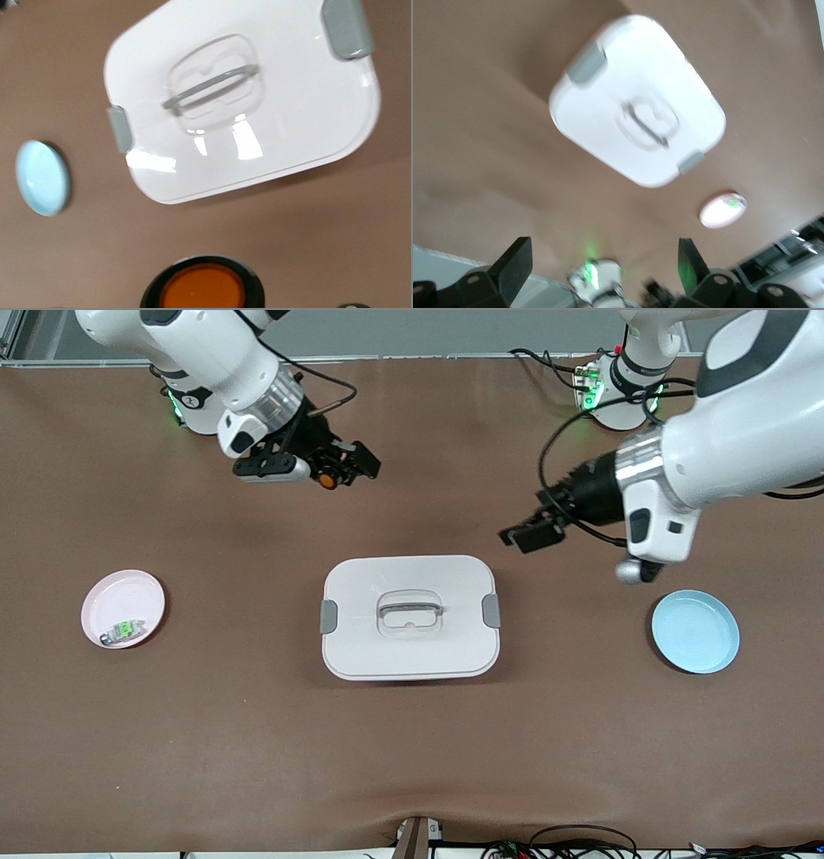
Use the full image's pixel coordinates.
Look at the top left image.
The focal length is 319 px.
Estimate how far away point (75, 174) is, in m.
0.744
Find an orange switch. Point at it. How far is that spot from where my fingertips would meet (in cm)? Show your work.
Where the fingertips would meet: pixel (215, 291), depth ≈ 16.4 cm
Orange switch: pixel (202, 300), depth ≈ 9.8 cm
Ahead = object depth − fingertip depth = 9.8 − 16.4 = -6.6 cm
Right of the fingertips ≈ 0.0 cm
Down from the fingertips ≈ -2.1 cm
Straight-line distance = √(ahead² + right² + down²) = √((-6.6)² + 0.0² + (-2.1)²) = 6.9 cm
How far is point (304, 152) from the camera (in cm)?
33.1
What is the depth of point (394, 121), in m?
0.422
